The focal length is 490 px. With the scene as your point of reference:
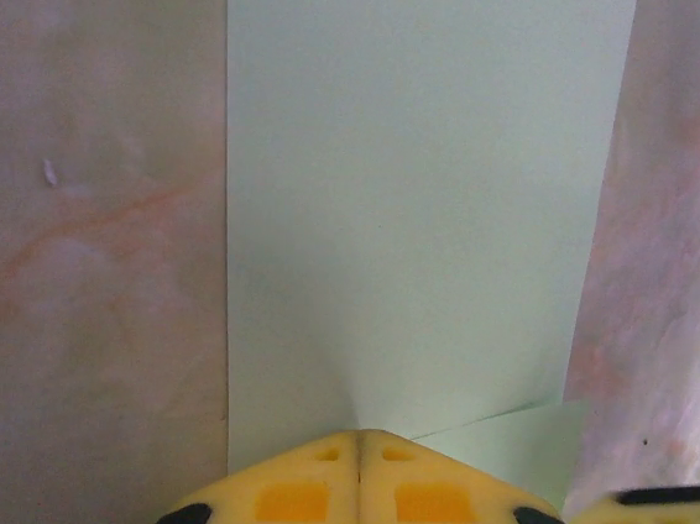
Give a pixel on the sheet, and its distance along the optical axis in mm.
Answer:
[416,200], 90 mm

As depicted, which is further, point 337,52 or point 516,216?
point 516,216

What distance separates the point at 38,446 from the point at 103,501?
13mm

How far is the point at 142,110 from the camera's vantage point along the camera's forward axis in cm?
5.9

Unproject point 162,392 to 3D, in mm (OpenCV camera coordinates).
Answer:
(-26, 18, 68)

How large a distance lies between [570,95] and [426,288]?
0.060 meters

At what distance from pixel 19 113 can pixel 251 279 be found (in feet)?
0.114

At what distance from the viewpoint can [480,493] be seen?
0.217 ft

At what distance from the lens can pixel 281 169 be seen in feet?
0.236

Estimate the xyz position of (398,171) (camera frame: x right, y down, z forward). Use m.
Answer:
(0.009, -0.016, 0.086)

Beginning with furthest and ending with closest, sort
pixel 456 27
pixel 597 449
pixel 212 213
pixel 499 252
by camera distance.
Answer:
pixel 597 449, pixel 499 252, pixel 456 27, pixel 212 213

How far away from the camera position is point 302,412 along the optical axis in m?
0.084

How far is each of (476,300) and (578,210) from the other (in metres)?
0.044

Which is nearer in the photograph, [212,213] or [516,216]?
[212,213]

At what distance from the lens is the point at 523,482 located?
0.142 m

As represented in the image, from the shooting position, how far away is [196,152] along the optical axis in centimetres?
6.4

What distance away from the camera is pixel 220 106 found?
0.212 feet

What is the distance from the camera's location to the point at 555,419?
0.479 feet
